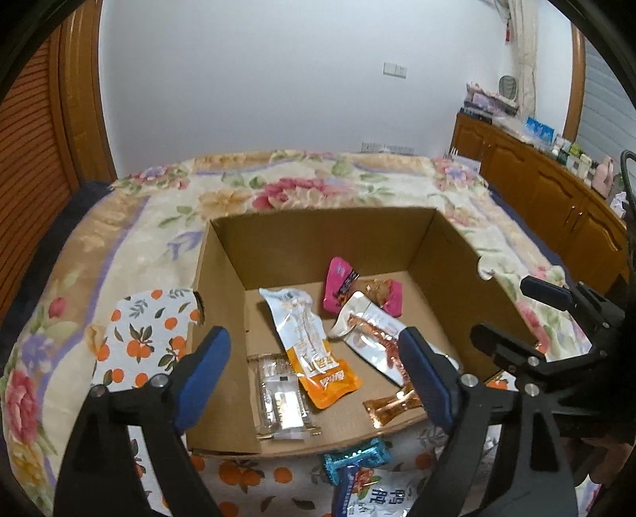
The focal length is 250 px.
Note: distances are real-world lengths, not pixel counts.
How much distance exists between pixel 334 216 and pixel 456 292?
191mm

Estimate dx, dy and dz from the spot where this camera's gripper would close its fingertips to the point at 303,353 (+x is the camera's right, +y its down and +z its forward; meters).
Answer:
(-0.013, 0.063, 0.125)

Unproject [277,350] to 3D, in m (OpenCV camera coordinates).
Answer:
(-0.047, 0.106, 0.283)

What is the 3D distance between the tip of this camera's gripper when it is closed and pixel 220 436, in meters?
0.115

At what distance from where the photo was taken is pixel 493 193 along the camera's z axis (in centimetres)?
79.6

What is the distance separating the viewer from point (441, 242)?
1.026 ft

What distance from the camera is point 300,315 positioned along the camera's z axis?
28.9cm

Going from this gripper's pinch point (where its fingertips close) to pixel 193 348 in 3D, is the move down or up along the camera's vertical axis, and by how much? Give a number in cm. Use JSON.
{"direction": "down", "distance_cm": 2.6}

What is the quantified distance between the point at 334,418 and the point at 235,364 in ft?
0.396

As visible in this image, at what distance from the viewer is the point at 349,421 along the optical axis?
0.224 meters

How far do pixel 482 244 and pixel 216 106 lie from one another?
1.563 meters

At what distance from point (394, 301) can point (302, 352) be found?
0.142m

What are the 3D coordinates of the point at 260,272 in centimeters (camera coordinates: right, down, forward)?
(-7.5, 1.1, 32.9)

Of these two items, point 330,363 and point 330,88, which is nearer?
point 330,363

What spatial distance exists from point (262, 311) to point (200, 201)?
42.3 cm

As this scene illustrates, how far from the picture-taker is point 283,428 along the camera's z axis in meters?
0.184

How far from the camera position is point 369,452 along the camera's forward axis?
18.8 cm

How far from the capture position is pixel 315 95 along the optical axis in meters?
1.278

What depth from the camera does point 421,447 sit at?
0.198 meters

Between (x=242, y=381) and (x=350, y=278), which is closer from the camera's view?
(x=242, y=381)

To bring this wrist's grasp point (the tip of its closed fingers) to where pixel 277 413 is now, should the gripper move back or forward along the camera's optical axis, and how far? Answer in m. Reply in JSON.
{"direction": "forward", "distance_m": 0.066}

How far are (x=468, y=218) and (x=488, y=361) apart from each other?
20.84 inches

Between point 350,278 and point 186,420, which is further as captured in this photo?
point 350,278

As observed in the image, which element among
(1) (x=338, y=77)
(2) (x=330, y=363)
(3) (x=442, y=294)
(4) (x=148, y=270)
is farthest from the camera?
(1) (x=338, y=77)

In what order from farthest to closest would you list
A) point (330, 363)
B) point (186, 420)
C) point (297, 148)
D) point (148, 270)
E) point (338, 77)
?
1. point (297, 148)
2. point (338, 77)
3. point (148, 270)
4. point (330, 363)
5. point (186, 420)

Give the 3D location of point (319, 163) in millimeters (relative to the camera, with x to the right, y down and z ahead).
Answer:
(14, -329, 753)

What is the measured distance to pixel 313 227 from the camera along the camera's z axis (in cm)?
29.9
